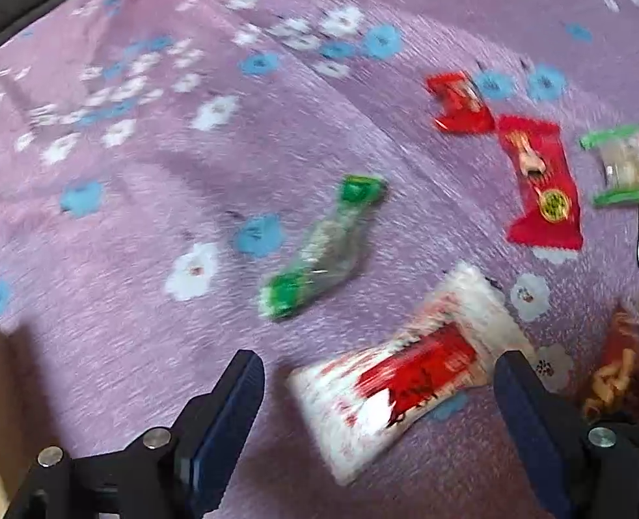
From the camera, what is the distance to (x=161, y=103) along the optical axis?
217 mm

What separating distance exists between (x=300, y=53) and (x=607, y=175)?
0.181 m

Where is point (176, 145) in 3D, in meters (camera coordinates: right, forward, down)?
(-0.077, 0.196, -0.059)

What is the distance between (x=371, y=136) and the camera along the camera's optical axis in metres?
0.180

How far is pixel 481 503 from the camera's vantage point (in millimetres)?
106

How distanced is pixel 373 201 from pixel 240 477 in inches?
4.69

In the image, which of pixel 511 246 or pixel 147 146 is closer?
pixel 511 246

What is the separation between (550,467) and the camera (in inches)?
2.55

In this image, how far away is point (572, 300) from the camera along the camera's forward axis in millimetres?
132

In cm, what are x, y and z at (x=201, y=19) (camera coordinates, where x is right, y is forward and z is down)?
(-10.2, 26.9, -18.9)

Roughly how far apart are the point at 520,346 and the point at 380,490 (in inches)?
2.75

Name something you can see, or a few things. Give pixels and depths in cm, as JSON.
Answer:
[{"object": "purple flowered tablecloth", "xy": [318, 73], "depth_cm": 20.5}, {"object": "green-ended packet", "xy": [321, 249], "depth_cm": 14.1}, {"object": "white-and-red packet", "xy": [409, 385], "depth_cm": 11.9}]

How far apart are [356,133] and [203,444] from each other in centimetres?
15.0

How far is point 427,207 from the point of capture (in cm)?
16.1

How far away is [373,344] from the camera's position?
0.453 ft

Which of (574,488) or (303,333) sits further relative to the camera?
(303,333)

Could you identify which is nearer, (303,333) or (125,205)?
(303,333)

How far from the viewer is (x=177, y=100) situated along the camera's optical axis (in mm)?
216
